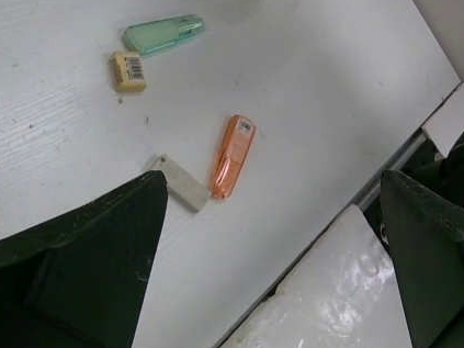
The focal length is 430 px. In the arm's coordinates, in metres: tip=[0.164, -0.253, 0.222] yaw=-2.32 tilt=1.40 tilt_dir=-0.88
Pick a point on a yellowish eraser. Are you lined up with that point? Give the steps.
Yellowish eraser: at (126, 65)
Going straight down, the gripper lands at: (99, 266)
Offset right in the image: about -0.012 m, after correcting for the viewing angle (in raw pixels, the point is right of the landing spot)
Offset up in the image: about 0.158 m
Image right, in the arm's axes = (cos(yaw), sin(yaw)) = (cos(-2.32), sin(-2.32)) = (-0.681, -0.732)
Image up, in the arm's axes = (-sin(yaw), cos(yaw)) = (0.732, -0.681)
Move = offset right * image right + offset up * image up = -0.012 * (-0.681, -0.732) + 0.158 * (0.732, -0.681) = (0.124, -0.099) m
New position = tip + move = (0.164, -0.253) + (0.124, -0.099) = (0.288, -0.352) m
Distance to move = sqrt(0.124^2 + (-0.099)^2) = 0.159 m
Lined up (within 0.02 m)? 0.159 >= 0.02, so no
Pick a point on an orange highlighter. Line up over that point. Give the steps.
Orange highlighter: at (238, 136)
Going straight down, the gripper lands at: (99, 266)
Offset right in the image: about 0.100 m
Offset up in the image: about 0.126 m
Image right, in the arm's axes = (cos(yaw), sin(yaw)) = (cos(-2.32), sin(-2.32)) = (-0.681, -0.732)
Image up, in the arm's axes = (-sin(yaw), cos(yaw)) = (0.732, -0.681)
Move = offset right * image right + offset up * image up = 0.100 * (-0.681, -0.732) + 0.126 * (0.732, -0.681) = (0.024, -0.159) m
New position = tip + move = (0.164, -0.253) + (0.024, -0.159) = (0.188, -0.412) m
Distance to move = sqrt(0.024^2 + (-0.159)^2) = 0.161 m
Lined up before moving (within 0.02 m)? 0.161 >= 0.02, so no
